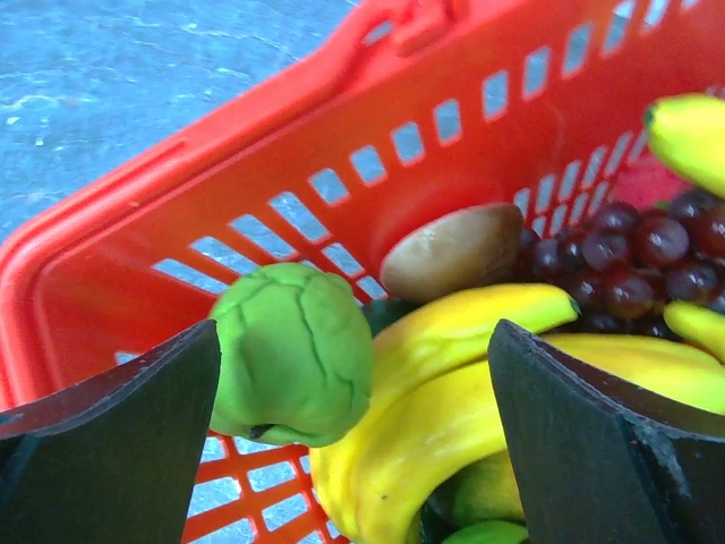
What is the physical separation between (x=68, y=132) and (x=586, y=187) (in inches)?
17.93

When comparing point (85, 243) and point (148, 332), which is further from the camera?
point (148, 332)

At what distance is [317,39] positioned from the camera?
43.1 cm

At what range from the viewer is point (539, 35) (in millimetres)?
148

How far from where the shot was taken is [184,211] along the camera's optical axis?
0.146 meters

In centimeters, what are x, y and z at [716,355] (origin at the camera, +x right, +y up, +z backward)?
(13.8, -3.3, -19.0)

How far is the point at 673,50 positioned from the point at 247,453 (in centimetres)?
23.2

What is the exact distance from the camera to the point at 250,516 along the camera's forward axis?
0.177m

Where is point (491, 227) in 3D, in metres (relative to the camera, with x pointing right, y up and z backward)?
(0.057, 0.020, -0.219)

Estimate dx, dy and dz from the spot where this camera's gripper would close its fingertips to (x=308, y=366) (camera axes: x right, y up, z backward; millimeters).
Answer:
(-14, -12, -3)

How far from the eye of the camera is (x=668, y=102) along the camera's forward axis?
0.624 ft

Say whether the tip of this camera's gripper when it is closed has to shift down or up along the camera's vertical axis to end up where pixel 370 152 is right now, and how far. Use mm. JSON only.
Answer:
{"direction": "up", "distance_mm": 57}

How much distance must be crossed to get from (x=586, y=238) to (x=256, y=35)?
36.2 cm

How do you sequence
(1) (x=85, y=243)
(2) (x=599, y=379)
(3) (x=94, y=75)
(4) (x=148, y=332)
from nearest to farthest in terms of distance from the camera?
(2) (x=599, y=379), (1) (x=85, y=243), (4) (x=148, y=332), (3) (x=94, y=75)

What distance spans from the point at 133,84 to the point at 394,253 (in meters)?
0.373

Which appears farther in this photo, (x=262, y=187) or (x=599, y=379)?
(x=262, y=187)

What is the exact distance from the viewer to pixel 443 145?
0.580ft

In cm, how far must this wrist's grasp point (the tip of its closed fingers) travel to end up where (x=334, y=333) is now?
1.0

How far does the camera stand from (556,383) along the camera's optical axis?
0.098 m

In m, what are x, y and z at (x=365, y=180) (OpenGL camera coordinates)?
(0.001, 0.032, -0.175)

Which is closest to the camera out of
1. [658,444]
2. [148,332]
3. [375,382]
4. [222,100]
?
[658,444]

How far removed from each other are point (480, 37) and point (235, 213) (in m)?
0.091

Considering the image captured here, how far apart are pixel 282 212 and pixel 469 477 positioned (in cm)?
13.1

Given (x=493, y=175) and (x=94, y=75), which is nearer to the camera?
(x=493, y=175)

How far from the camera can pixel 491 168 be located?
8.16 inches

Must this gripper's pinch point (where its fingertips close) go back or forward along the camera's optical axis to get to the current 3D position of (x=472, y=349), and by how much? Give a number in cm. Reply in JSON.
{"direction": "forward", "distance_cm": 4.3}

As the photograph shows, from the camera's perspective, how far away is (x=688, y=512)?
6.0 centimetres
